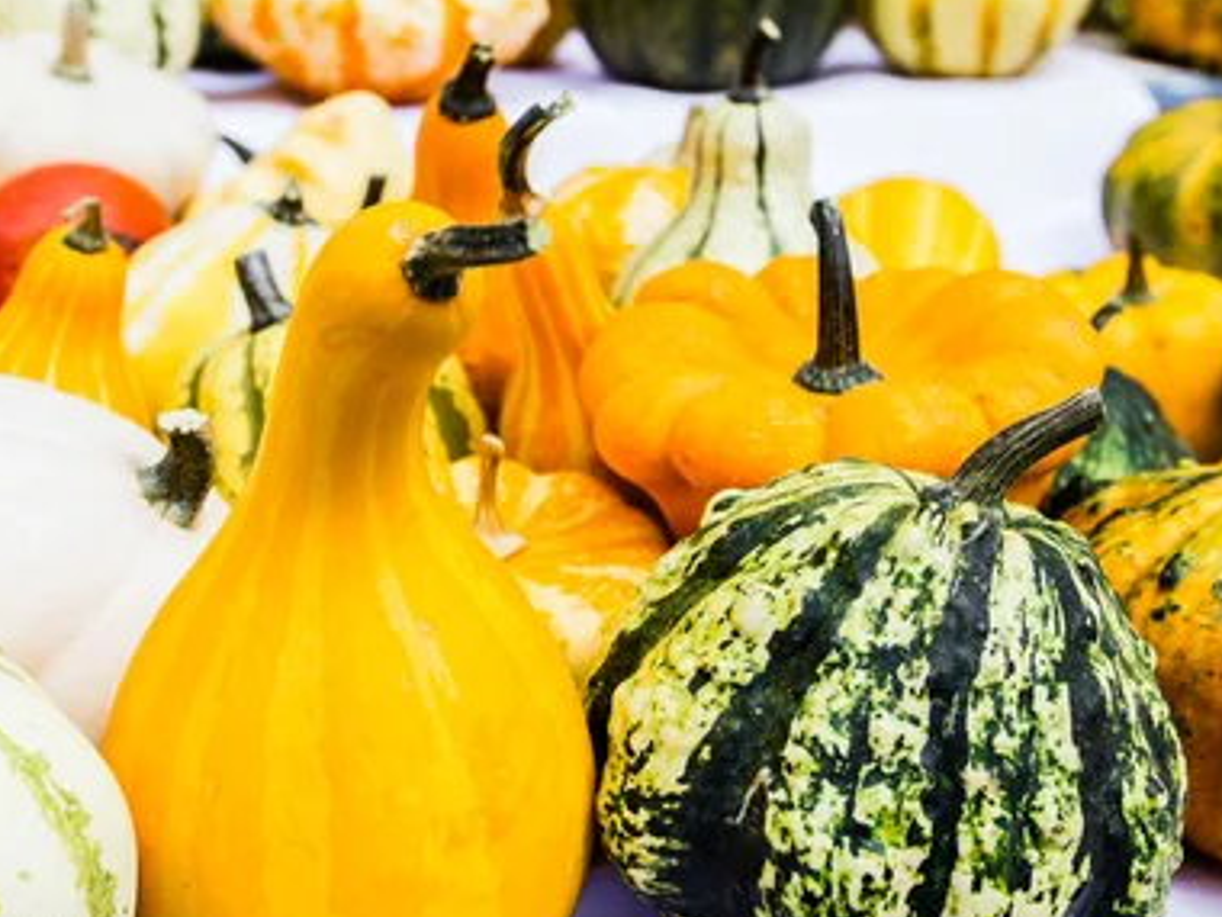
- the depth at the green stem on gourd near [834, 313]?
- 78.2 centimetres
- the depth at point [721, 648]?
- 67.6 centimetres
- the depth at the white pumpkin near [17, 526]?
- 72.5 centimetres
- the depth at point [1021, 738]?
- 65.2 centimetres
